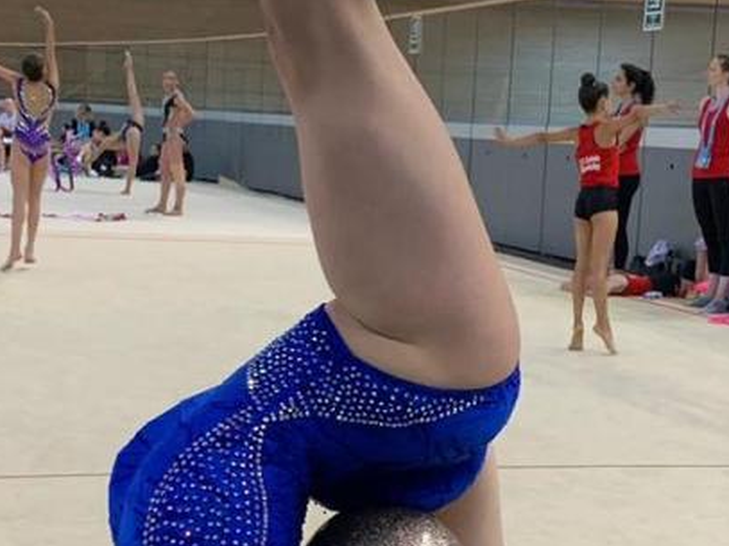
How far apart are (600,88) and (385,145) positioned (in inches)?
229

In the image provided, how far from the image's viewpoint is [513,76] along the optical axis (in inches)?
523

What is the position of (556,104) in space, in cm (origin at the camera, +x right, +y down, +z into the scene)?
(201, -177, 1255)

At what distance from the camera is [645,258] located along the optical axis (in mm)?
10464

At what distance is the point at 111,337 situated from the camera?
6.53 metres

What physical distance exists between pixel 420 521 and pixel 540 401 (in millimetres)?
3963

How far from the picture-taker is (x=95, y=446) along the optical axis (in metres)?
4.33

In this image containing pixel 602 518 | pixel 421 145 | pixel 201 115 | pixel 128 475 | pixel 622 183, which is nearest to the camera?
pixel 421 145

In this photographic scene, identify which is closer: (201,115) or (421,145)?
(421,145)

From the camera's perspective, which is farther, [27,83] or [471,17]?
[471,17]

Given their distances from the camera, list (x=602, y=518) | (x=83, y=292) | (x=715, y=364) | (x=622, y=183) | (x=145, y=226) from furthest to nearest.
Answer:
(x=145, y=226) > (x=622, y=183) > (x=83, y=292) > (x=715, y=364) > (x=602, y=518)

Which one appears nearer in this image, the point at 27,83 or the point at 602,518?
the point at 602,518

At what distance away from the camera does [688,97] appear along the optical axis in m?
11.5

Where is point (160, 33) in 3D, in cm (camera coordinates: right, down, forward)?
(-476, -560, 2796)

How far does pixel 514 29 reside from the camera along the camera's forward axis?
43.4 ft

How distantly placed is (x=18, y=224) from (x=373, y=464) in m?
8.00

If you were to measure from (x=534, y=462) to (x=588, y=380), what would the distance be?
5.81 feet

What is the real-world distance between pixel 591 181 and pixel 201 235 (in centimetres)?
637

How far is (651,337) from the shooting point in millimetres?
7667

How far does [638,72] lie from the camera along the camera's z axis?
7.93 metres

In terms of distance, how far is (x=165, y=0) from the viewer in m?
27.9

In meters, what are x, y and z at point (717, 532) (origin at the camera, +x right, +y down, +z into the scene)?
(1.09, 0.80, 3.71)

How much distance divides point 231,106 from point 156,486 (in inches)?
834
